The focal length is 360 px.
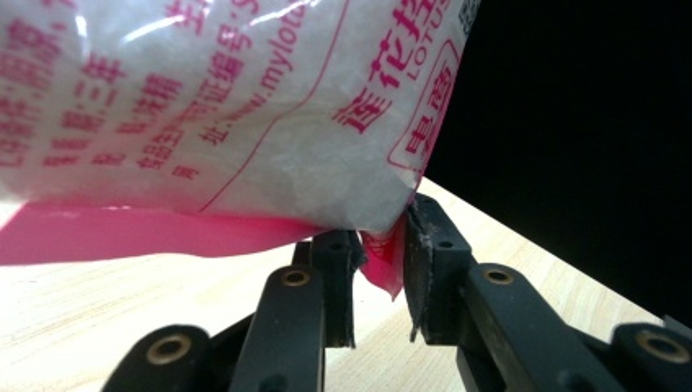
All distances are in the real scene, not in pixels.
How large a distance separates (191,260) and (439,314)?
151mm

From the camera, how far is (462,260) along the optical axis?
0.074m

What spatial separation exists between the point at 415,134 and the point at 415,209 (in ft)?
0.079

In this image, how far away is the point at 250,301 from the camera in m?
0.177

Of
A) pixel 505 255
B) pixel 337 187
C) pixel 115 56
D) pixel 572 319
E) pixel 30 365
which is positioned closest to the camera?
pixel 115 56

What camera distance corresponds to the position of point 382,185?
3.08 inches

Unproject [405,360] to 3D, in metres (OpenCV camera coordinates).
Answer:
(0.030, 0.082, 0.177)

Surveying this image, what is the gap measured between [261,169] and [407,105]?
0.099 feet

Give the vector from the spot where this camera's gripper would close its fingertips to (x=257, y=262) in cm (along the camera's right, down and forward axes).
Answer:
(-6.0, 3.0, 8.7)

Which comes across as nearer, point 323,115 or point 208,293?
point 323,115

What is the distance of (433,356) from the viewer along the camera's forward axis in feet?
0.600

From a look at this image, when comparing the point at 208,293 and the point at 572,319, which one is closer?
the point at 208,293

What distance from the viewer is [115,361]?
135 millimetres

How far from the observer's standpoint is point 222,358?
0.062 m

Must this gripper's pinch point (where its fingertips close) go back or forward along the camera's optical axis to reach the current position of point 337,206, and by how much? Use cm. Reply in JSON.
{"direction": "back", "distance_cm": 3.6}

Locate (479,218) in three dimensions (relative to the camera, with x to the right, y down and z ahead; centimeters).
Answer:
(12.2, 2.0, 32.6)

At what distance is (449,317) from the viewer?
7.8cm

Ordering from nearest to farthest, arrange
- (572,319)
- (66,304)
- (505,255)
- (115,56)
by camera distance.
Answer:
(115,56), (66,304), (572,319), (505,255)

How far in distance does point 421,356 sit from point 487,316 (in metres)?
0.136

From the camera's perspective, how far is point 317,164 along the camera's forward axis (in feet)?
0.221

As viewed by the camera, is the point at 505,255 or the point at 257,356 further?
the point at 505,255

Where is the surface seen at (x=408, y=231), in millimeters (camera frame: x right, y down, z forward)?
(16, 9, 89)

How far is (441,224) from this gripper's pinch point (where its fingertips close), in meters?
0.032

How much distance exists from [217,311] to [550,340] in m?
0.149

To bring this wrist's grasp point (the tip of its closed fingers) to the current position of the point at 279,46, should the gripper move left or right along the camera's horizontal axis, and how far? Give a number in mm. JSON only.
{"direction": "left", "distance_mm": 19}

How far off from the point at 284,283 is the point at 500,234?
0.288 metres

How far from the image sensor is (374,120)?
0.219 ft
